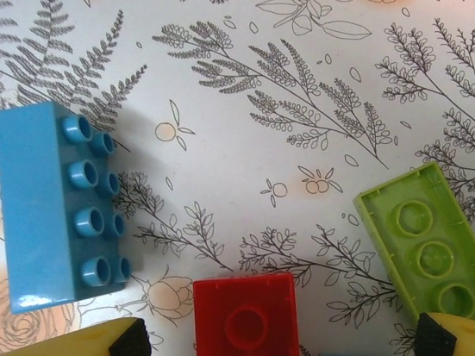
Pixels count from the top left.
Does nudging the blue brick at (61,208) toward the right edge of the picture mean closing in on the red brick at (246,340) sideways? yes
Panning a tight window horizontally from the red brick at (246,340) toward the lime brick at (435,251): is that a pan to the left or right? right
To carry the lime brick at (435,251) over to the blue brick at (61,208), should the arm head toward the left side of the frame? yes
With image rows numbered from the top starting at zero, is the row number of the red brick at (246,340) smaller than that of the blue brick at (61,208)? no
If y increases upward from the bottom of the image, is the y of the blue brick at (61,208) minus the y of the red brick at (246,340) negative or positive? positive
